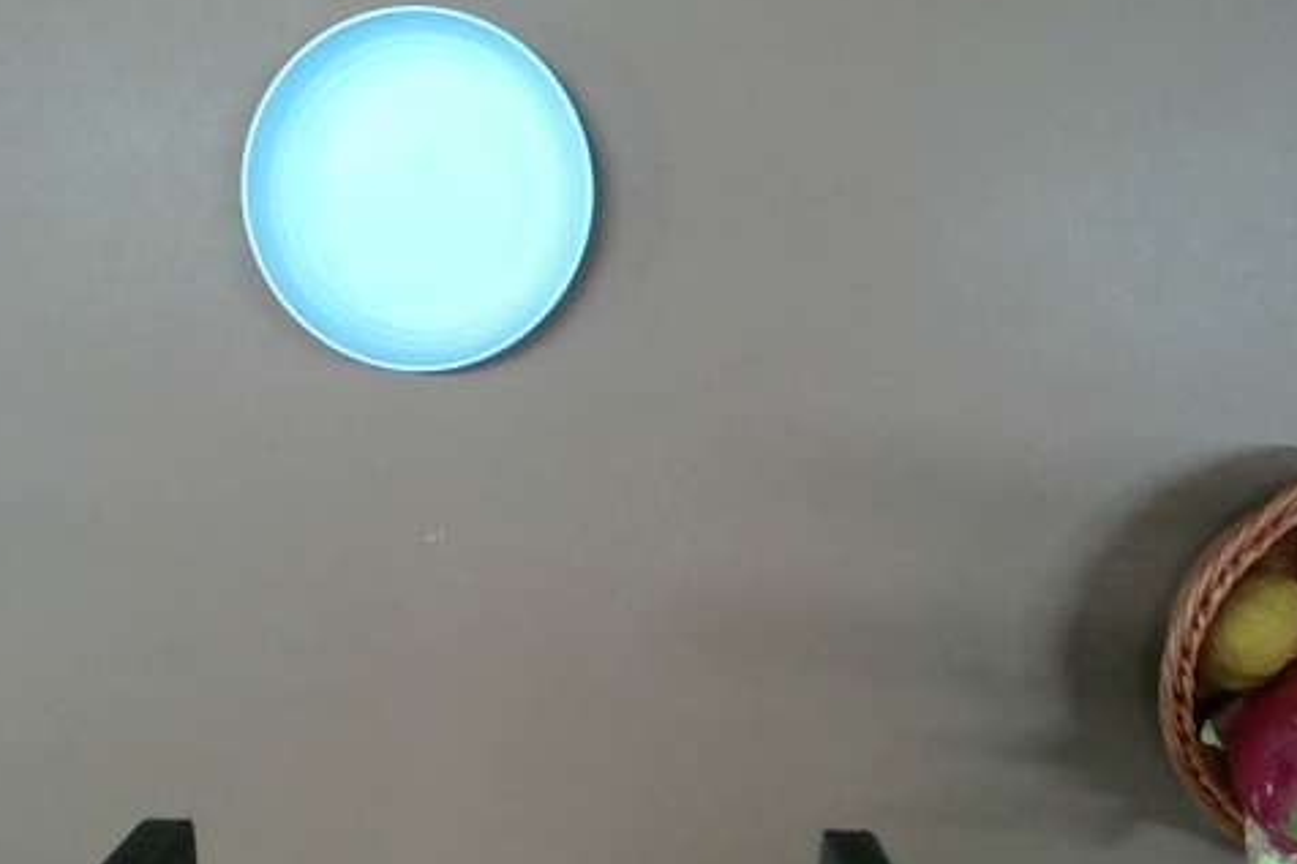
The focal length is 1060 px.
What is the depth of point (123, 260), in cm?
63.1
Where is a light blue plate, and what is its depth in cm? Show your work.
Position in the image: (418, 153)
Edges: (418, 6), (418, 369)
Size in pixels = 369 − 6 = 363 px
True size ≈ 19.9 cm
Depth = focal length × true size / size in pixels = 1060 × 19.9 / 363 = 58.1 cm
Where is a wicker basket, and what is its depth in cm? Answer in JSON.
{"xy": [1260, 541], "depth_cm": 56.4}
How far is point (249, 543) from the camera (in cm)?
65.9
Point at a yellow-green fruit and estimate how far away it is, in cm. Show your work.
Position in the image: (1265, 617)
Edges: (1231, 687), (1287, 575)
Size in pixels = √((1287 − 1231)² + (687 − 575)²) = 125 px
True size ≈ 6.9 cm
Depth = focal length × true size / size in pixels = 1060 × 6.9 / 125 = 58.5 cm
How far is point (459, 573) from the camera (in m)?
0.655
